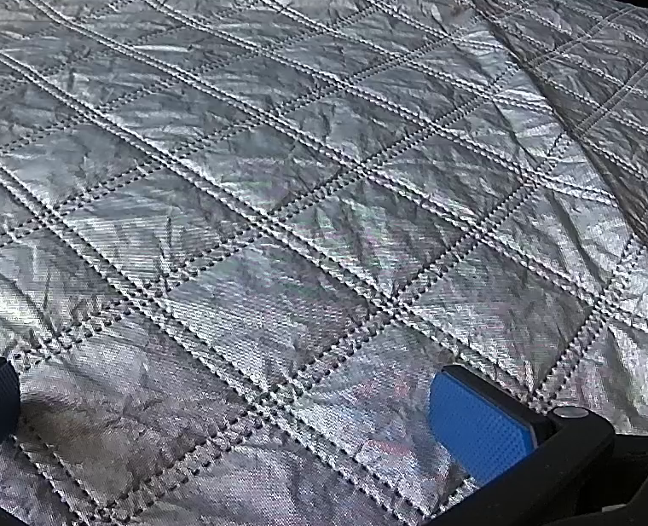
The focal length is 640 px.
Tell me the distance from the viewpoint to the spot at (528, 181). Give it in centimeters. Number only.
25.1
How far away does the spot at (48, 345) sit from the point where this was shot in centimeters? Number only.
16.1
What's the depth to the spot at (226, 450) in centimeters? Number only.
14.6
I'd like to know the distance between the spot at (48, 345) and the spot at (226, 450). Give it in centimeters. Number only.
5.8
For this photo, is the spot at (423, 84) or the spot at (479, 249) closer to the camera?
spot at (479, 249)
